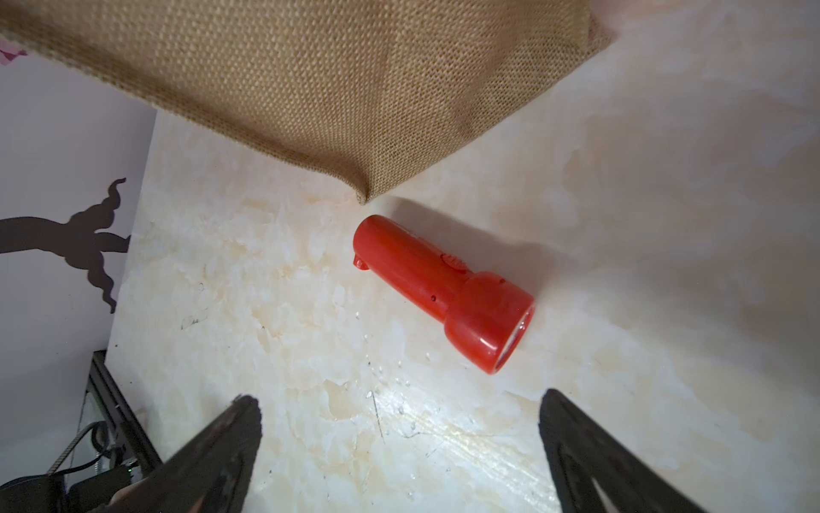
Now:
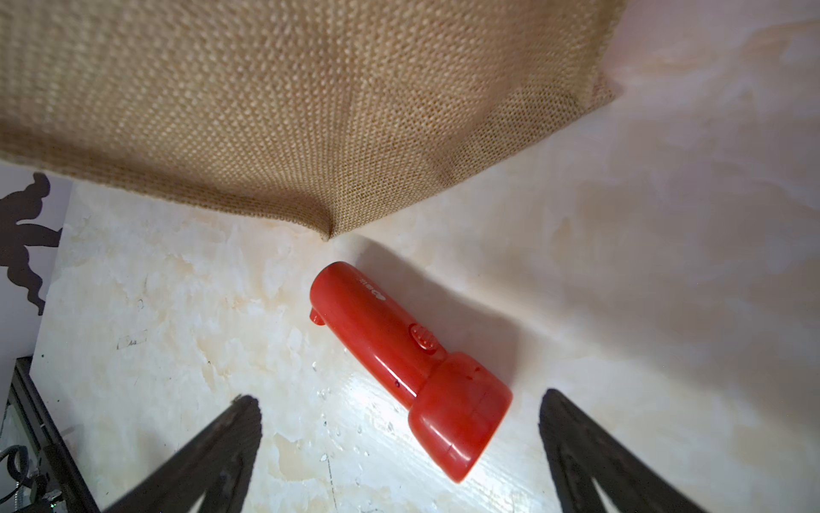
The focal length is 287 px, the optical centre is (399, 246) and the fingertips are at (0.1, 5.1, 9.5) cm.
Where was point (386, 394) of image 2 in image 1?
[422, 326]
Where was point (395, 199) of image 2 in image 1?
[423, 154]
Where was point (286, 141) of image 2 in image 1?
[338, 93]
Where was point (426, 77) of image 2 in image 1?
[446, 26]
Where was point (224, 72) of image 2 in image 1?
[302, 26]
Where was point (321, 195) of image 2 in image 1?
[360, 157]
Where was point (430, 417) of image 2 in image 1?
[461, 321]
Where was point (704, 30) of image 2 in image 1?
out of view
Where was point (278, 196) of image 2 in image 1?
[326, 156]
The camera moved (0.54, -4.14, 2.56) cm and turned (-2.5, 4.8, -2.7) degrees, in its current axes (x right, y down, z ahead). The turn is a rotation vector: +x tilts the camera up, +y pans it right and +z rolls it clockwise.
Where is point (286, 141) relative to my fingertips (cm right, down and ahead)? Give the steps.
Match in image 1: (338, 93)
Lens distortion: small, but non-square pixels can throw off triangulation
Estimated depth ≈ 11.4 cm
Right of the camera ≈ -4.5 cm
Down from the camera ≈ -3.9 cm
From the fingertips = (right, down, depth) - fingertips = (-4.5, -3.9, 11.4) - (0.1, 5.1, 9.5) = (-4.6, -9.0, 1.9) cm
If I closed now, would that point be between the fingertips? no
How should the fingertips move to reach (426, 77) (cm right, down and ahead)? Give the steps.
Match in image 1: (446, 26)
Lens distortion: small, but non-square pixels can throw off triangulation
Estimated depth ≈ 9.9 cm
Right of the camera ≈ 0.9 cm
Down from the camera ≈ -5.5 cm
From the fingertips = (right, down, depth) - fingertips = (0.9, -5.5, 9.9) - (0.1, 5.1, 9.5) = (0.8, -10.6, 0.4) cm
If I closed now, would that point be between the fingertips? no
